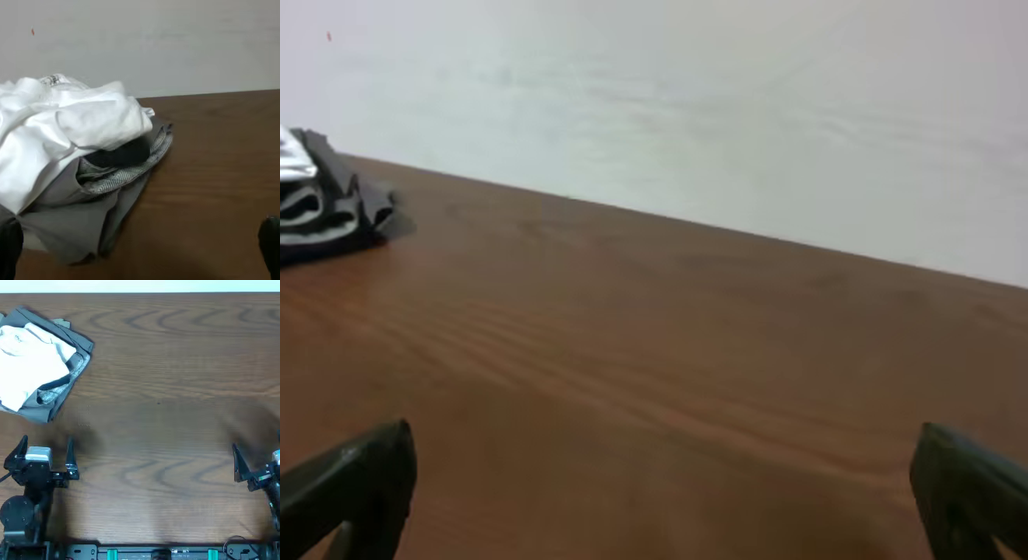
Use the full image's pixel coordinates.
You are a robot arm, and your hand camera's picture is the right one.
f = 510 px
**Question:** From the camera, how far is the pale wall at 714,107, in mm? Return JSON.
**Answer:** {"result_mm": 572}

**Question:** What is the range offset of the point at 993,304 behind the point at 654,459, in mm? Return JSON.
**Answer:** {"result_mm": 204}

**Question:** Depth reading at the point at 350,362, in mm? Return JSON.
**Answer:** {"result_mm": 369}

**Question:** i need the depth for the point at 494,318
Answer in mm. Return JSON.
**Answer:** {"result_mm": 429}

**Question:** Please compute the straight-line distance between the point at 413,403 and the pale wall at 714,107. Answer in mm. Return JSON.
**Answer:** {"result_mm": 429}

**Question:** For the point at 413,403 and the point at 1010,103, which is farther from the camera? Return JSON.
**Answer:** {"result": "point at 1010,103"}

